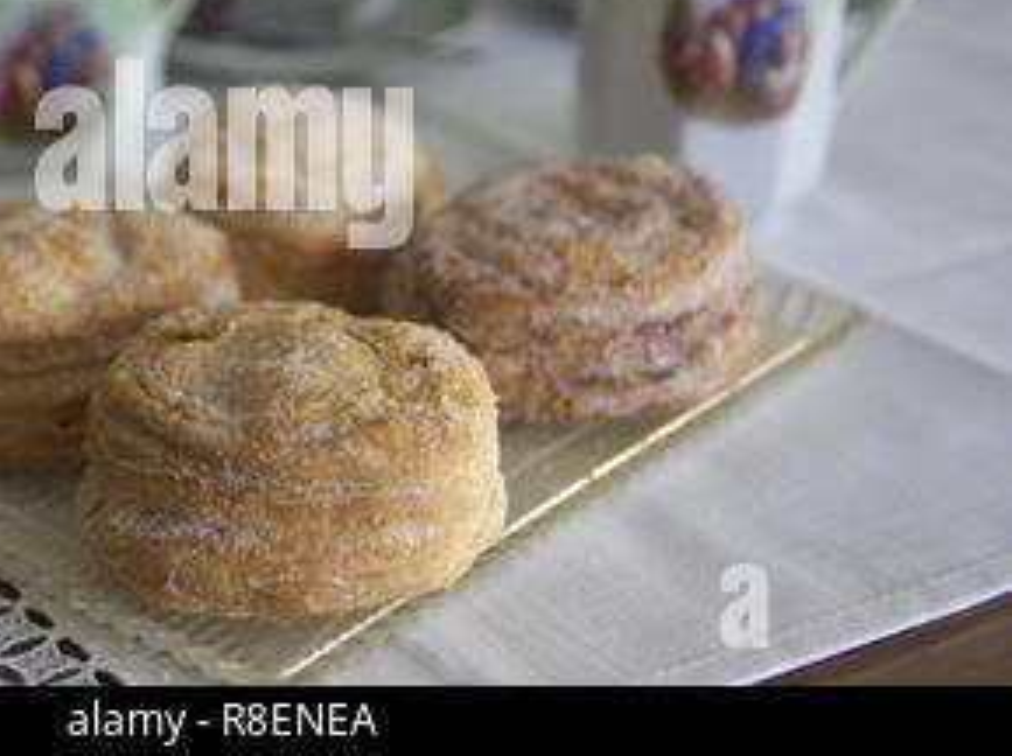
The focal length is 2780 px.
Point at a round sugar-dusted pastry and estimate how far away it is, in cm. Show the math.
Pixel: (288, 460)
Edge pixels: (85, 470), (495, 453)
Size in the image = sqrt((495 - 85)^2 + (470 - 453)^2) = 410 px
Physical size ≈ 8.3 cm
Depth = focal length * physical size / size in the image = 2780 * 8.3 / 410 = 56.3 cm
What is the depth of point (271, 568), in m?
0.559
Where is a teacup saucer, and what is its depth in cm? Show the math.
Pixel: (355, 54)
Edge pixels: (176, 68), (481, 5)
Size in the image = sqrt((481 - 176)^2 + (68 - 5)^2) = 311 px
Physical size ≈ 9.2 cm
Depth = focal length * physical size / size in the image = 2780 * 9.2 / 311 = 82.2 cm
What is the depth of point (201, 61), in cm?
80.3
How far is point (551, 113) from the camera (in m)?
0.804
